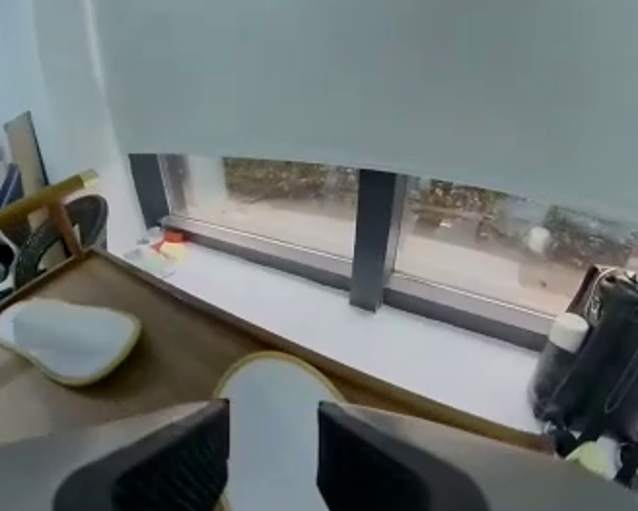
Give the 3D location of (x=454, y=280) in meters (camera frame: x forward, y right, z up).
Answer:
(0.762, 0.360, -0.066)

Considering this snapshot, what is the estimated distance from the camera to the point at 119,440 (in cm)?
6.2

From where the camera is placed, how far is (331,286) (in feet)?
2.740

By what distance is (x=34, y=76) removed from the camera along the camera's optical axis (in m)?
0.628

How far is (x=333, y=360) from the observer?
24.1 centimetres

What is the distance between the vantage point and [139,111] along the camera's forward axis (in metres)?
0.755

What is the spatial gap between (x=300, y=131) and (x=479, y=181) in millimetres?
344

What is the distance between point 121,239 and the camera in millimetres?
1027

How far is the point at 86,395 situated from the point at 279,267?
71.0 cm

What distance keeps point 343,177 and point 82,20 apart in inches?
40.32

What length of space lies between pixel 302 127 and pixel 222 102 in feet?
0.718

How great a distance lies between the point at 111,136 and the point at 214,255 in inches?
23.48

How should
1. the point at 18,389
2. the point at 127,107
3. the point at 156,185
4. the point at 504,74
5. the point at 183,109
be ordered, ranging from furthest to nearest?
the point at 156,185 → the point at 127,107 → the point at 183,109 → the point at 504,74 → the point at 18,389

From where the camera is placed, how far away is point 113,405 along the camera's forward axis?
8.15 inches

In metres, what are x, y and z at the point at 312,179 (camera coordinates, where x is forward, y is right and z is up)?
(0.891, -0.018, 0.234)

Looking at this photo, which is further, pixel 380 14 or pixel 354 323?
pixel 354 323

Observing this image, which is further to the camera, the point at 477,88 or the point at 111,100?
the point at 111,100

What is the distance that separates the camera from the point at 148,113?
0.739 metres

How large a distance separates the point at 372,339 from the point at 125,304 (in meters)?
0.535

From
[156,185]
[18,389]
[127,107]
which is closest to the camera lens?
[18,389]

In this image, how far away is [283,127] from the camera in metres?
0.578

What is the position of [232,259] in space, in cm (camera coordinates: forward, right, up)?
(95.9, -29.1, -1.3)

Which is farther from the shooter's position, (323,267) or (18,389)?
(323,267)
